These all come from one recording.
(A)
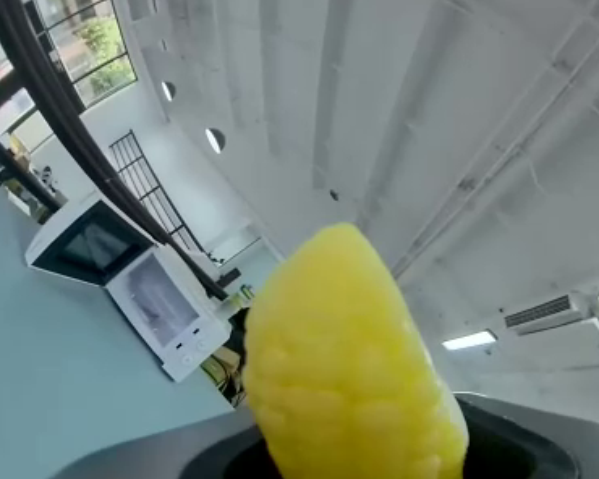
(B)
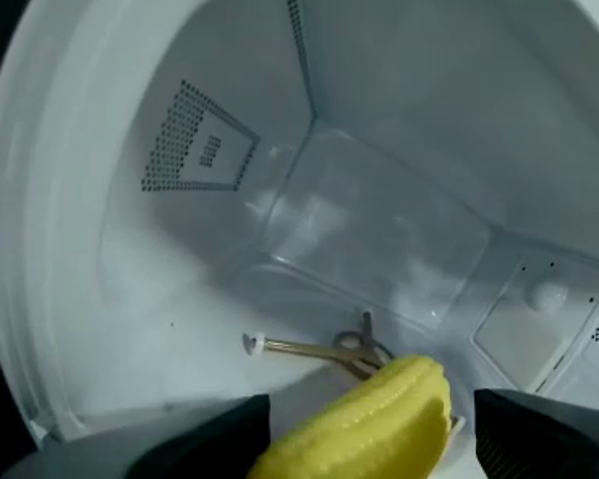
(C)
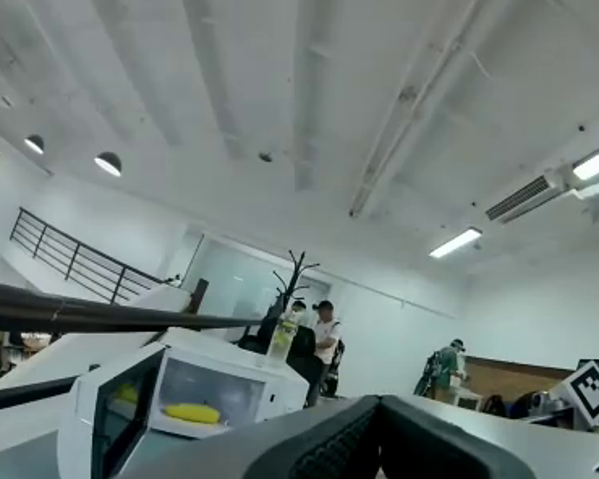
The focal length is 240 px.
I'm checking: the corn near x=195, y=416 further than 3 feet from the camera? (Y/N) N
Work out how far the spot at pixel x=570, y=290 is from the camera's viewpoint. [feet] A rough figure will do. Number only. 6
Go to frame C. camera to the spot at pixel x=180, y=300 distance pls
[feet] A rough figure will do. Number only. 13
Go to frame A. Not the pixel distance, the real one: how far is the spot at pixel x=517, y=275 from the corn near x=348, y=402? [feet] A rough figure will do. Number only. 10
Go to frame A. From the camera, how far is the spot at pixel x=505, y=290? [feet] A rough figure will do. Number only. 8
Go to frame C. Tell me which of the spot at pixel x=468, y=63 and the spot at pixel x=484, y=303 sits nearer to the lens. spot at pixel x=468, y=63
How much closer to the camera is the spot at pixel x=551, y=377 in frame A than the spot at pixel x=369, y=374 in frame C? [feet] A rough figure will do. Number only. 7
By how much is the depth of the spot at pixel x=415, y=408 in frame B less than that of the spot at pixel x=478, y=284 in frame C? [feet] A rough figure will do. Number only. 12
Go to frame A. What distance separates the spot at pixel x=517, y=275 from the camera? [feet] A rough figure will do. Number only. 7
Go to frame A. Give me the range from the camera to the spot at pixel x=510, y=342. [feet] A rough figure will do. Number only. 6
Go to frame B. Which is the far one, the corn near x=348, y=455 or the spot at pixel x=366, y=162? spot at pixel x=366, y=162
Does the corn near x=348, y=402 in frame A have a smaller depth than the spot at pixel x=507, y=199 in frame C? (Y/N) Y
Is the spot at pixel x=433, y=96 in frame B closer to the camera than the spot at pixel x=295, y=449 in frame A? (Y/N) N
